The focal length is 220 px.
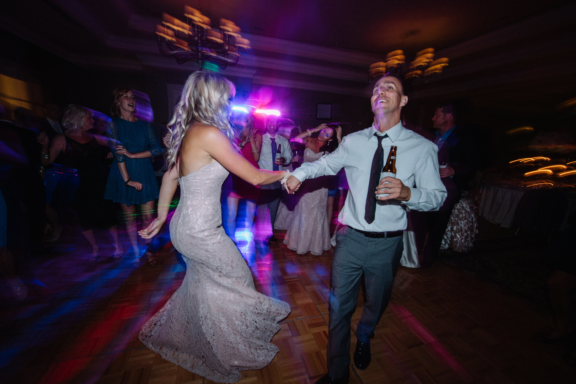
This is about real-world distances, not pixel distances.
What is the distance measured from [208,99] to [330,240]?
8.92ft

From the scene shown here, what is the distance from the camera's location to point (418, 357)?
1.72 m

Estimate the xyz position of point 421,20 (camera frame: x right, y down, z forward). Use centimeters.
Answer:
(231, -295, 386)

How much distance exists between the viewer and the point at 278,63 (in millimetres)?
5539

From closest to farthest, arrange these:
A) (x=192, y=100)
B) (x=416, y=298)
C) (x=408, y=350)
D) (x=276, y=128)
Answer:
(x=192, y=100), (x=408, y=350), (x=416, y=298), (x=276, y=128)

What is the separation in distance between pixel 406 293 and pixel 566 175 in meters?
5.02

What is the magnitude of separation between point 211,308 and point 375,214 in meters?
1.20

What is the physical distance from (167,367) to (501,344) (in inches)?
104

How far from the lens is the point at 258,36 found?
15.8ft

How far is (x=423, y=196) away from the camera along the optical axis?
49.7 inches

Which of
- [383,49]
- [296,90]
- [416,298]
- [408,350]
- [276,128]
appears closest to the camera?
[408,350]

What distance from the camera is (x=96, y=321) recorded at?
1.87m

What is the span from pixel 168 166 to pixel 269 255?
1917 millimetres

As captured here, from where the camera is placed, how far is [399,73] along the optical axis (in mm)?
4570

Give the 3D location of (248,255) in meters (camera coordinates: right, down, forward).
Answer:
(-0.52, 0.84, 2.96)

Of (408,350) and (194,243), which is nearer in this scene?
(194,243)

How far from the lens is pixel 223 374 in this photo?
1.46 metres

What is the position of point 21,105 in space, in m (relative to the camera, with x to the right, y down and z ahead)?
(-4.66, -1.51, 3.92)

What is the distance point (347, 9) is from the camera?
3.61 metres

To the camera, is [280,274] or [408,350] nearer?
[408,350]

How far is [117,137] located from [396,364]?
3327 millimetres

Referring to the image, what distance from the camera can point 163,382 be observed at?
1.45 m

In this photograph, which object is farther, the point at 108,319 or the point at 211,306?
the point at 108,319
